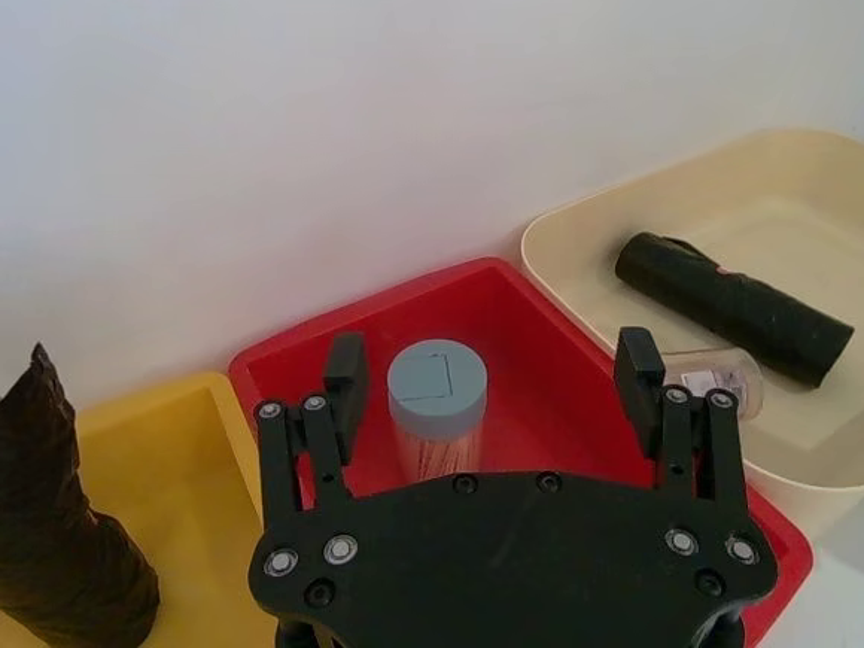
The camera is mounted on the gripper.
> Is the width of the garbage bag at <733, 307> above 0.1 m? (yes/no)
No.
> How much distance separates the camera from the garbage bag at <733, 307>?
16.3 in.
